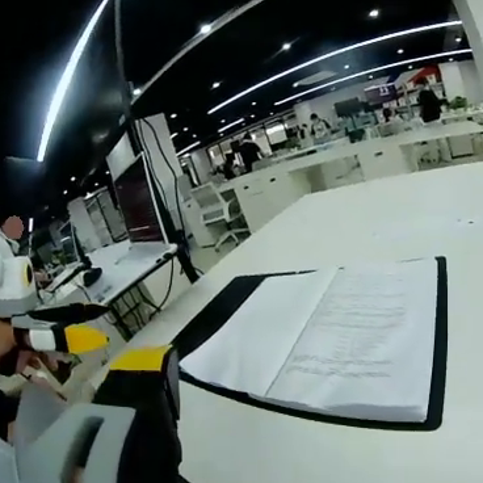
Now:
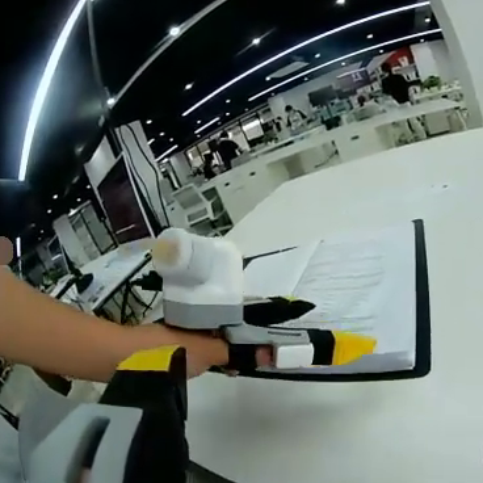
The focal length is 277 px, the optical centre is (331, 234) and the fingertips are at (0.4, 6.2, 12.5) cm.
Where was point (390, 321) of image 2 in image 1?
[406, 369]
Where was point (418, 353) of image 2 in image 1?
[430, 406]
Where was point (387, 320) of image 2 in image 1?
[404, 367]
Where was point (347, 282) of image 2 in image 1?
[364, 320]
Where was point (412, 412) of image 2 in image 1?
[419, 464]
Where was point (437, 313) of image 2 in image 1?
[454, 363]
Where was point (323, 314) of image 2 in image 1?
[338, 352]
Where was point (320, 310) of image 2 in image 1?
[335, 348]
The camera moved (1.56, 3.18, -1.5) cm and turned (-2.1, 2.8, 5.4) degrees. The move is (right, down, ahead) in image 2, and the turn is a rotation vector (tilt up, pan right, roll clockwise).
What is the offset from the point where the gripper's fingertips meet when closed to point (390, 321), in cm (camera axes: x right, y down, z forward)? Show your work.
In image 1: (406, 369)
Lens distortion: too large to triangulate
Depth by eye ≈ 28.9 cm
Right of the camera ≈ 6.5 cm
Down from the camera ≈ 9.6 cm
Offset = (right, down, depth) − fingertips = (6.5, 9.6, 28.9) − (0.4, 6.2, 12.5) = (6.1, 3.4, 16.4) cm
Between the fingers? no
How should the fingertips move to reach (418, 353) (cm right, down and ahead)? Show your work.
In image 1: (430, 406)
Lens distortion: too large to triangulate
Depth by eye ≈ 24.9 cm
Right of the camera ≈ 8.6 cm
Down from the camera ≈ 11.9 cm
Offset = (right, down, depth) − fingertips = (8.6, 11.9, 24.9) − (0.4, 6.2, 12.5) = (8.2, 5.7, 12.4) cm
Between the fingers? no
